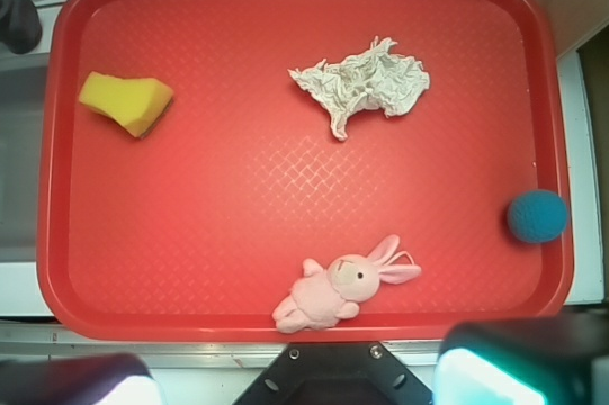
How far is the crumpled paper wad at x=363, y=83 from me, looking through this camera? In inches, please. The crumpled paper wad at x=363, y=83 sits about 10.8 inches away.
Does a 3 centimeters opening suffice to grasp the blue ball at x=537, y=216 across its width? nope
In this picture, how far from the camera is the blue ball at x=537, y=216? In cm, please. Its depth is about 26.4 centimeters.
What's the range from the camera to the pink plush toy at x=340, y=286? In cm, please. The depth is 25.3 centimeters.
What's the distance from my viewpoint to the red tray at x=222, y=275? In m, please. That's 0.281 meters.
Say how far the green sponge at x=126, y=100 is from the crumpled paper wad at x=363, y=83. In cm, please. About 17.4 centimeters, straight-line.
